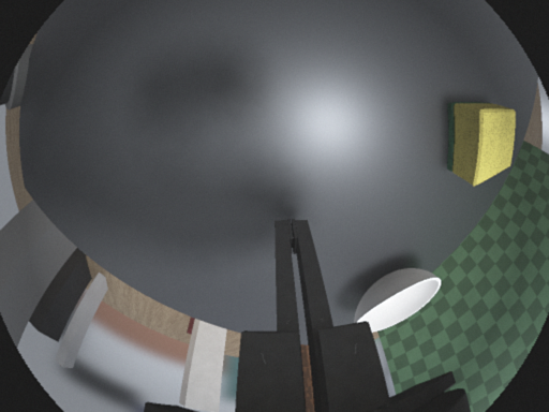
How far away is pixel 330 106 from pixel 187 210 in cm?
11.1

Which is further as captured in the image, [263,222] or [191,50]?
[263,222]

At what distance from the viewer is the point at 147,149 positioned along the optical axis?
0.304ft

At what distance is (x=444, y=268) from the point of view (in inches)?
14.63

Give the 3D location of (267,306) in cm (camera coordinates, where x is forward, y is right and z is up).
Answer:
(18.3, -0.8, -11.2)

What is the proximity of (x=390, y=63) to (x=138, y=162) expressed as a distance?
170 mm

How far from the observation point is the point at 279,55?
7.1cm

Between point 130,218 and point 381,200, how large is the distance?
0.197 m

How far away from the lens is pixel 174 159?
9.8 cm

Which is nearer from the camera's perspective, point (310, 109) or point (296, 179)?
point (310, 109)

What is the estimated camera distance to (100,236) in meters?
0.130

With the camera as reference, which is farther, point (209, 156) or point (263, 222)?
point (263, 222)

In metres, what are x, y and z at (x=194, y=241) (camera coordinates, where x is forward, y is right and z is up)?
(0.131, -0.062, -0.028)

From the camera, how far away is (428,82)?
0.230ft

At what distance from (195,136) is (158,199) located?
54 mm

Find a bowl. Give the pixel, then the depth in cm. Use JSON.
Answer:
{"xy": [399, 303], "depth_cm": 17.8}

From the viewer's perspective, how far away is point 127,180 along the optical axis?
0.335 feet

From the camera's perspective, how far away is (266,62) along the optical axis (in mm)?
73
